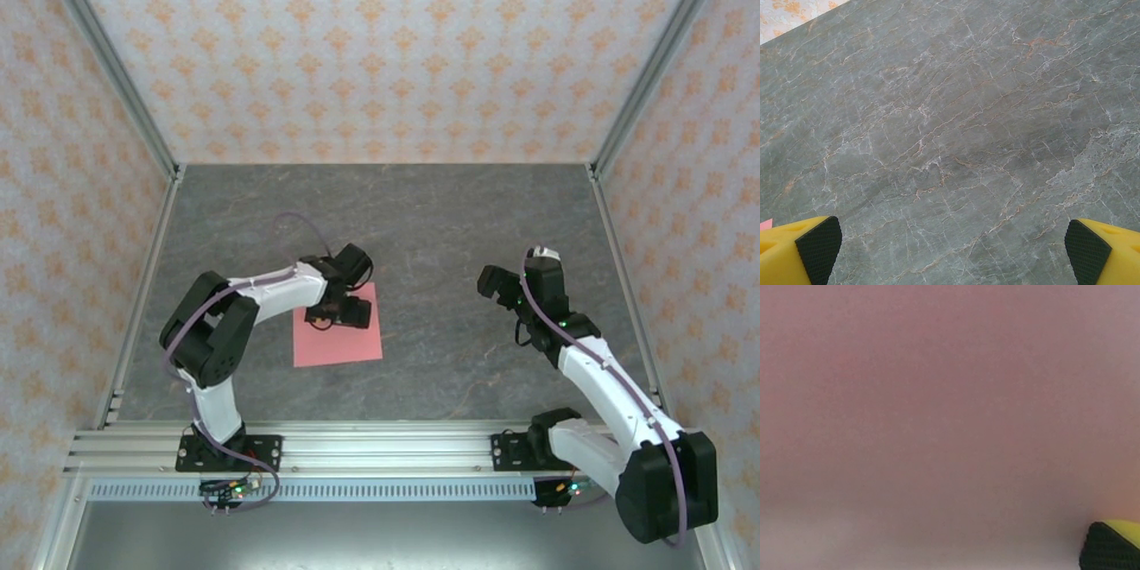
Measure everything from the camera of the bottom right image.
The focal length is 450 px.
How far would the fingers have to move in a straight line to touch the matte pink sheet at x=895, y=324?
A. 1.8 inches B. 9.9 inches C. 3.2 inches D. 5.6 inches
A
